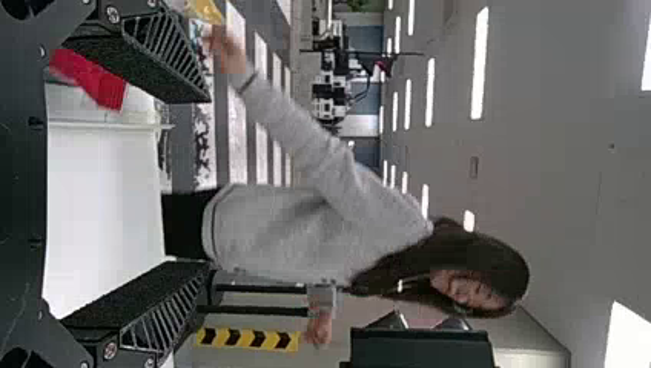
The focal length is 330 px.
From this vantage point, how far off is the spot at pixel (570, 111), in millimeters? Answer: 2338 mm
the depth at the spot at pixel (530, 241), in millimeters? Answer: 2803 mm
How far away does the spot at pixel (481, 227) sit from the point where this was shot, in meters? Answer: 3.837 m
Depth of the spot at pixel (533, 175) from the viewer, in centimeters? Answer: 279.5 cm
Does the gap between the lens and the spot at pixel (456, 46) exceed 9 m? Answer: no
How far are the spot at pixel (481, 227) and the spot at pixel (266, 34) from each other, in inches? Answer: 142.2 in
